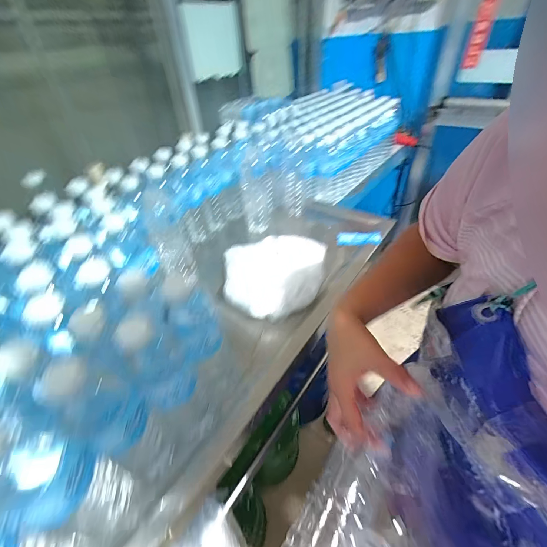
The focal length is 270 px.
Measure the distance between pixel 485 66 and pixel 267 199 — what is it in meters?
1.091

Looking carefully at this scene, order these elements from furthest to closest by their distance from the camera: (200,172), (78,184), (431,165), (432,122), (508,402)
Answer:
(431,165) → (432,122) → (200,172) → (78,184) → (508,402)

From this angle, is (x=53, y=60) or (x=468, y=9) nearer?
(x=53, y=60)

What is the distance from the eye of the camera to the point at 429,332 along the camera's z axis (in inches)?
11.17

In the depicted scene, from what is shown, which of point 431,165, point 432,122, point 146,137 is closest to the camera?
point 146,137

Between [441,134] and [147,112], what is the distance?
1.209m

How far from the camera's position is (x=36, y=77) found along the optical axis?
799 millimetres

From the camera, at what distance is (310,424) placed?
1136 millimetres

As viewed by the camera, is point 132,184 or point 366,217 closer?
point 132,184

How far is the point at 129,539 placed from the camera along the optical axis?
296 mm

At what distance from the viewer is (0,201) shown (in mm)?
1140

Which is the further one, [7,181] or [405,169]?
[405,169]

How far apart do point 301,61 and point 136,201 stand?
3.730 ft

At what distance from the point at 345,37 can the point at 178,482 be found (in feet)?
5.164

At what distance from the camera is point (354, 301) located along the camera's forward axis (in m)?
0.341

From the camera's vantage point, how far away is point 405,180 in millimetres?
1479

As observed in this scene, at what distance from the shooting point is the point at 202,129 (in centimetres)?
99.2

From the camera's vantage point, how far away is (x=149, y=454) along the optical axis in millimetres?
343

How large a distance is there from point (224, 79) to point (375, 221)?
2.186 feet

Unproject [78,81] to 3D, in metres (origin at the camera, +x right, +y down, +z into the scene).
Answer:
(-0.572, -0.562, 0.802)

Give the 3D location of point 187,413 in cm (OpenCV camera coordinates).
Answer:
(-11.9, 19.4, 37.9)

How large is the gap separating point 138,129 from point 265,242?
29.47 inches

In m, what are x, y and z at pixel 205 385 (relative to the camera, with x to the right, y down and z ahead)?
(-0.103, 0.170, 0.417)
